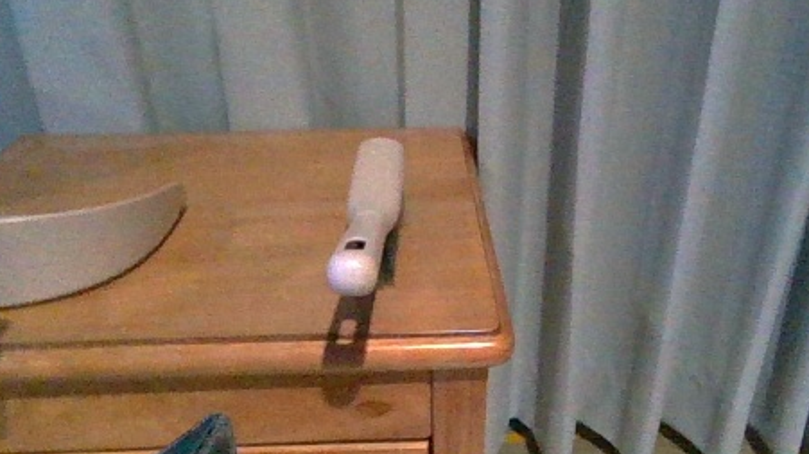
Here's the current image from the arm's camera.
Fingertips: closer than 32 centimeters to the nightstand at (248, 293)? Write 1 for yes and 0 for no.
0

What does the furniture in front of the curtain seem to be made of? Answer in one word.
Wood

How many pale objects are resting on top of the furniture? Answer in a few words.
Two objects

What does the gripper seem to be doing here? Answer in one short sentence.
It seems to be approaching the furniture, perhaps to pick up the pale item with a handle.

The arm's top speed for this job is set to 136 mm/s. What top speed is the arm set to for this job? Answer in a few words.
136 mm/s

